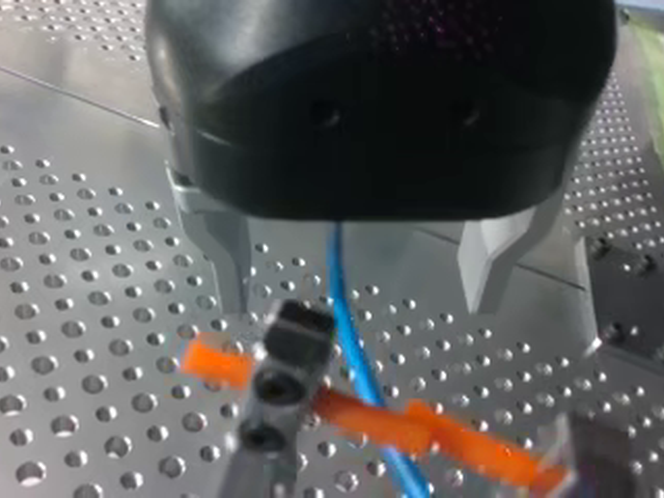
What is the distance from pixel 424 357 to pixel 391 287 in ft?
0.151

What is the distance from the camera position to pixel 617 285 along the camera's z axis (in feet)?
1.230

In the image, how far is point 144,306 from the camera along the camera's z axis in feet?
0.876

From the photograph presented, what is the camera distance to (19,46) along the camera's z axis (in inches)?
15.76

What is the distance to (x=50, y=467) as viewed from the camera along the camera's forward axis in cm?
20.4

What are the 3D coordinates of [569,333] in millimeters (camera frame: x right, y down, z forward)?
(125, 44, 335)

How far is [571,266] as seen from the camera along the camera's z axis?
385mm

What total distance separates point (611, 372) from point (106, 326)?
0.797ft

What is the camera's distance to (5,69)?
1.235ft

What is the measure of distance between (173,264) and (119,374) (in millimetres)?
67

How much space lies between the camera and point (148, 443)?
22.0 cm

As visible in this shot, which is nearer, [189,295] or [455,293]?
[189,295]

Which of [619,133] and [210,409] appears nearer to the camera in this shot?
[210,409]

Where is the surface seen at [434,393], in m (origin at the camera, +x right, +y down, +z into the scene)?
(0.045, 0.063, 0.275)

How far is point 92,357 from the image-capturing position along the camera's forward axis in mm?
241

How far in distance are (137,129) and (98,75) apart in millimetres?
62

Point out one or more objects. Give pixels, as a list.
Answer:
- black fork clip [285,378]
- blue cable [353,351]

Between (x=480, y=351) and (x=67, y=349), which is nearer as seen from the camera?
(x=67, y=349)
